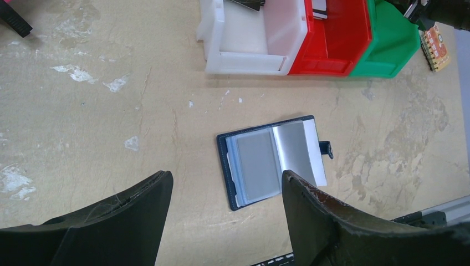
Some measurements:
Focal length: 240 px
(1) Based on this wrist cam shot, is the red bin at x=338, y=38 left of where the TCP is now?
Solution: No
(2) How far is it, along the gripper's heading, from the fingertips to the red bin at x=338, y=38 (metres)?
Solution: 0.296 metres
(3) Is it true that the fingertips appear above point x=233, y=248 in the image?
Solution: Yes
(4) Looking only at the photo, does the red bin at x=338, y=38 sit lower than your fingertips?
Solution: No
